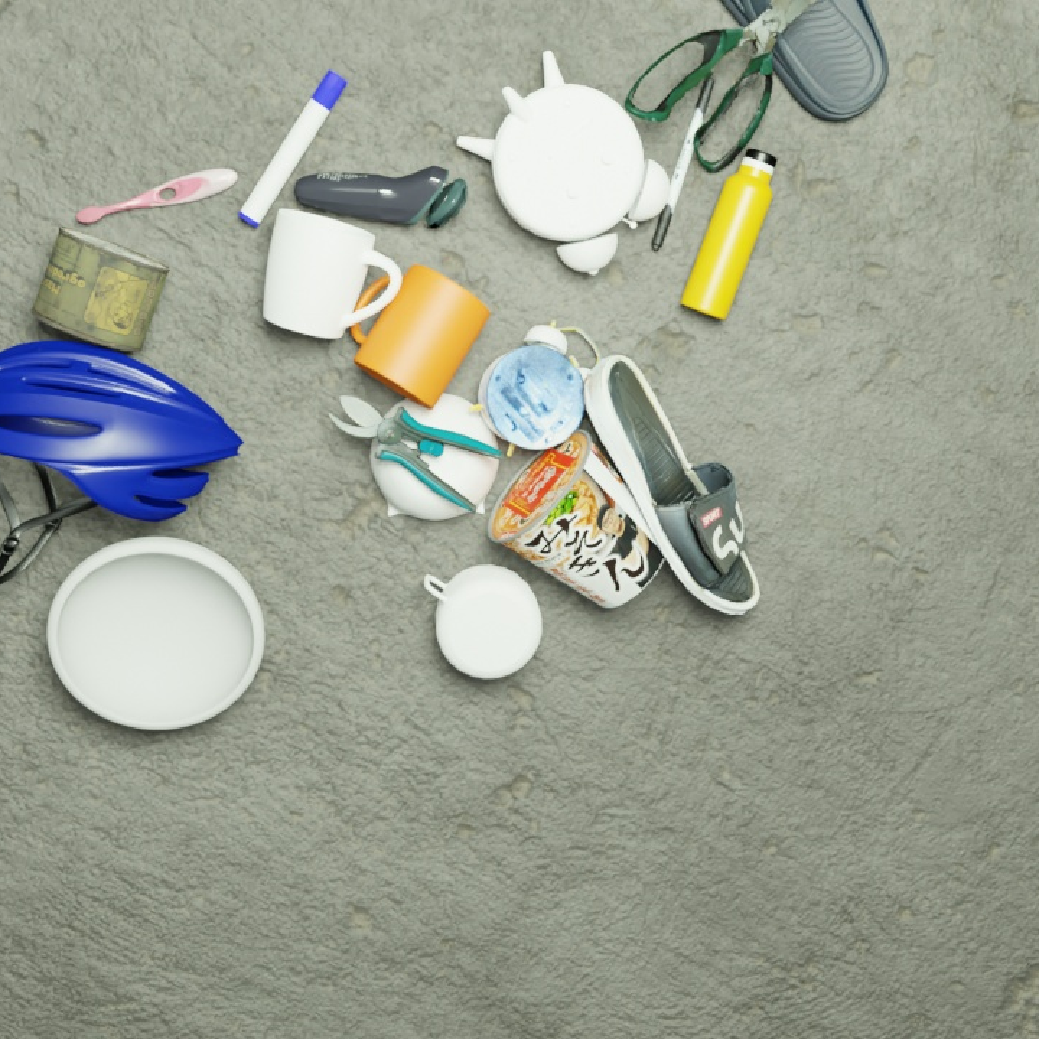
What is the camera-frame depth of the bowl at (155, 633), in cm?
114.6
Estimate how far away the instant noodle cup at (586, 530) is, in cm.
115.9
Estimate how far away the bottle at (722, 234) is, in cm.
115.0
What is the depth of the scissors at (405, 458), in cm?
111.8
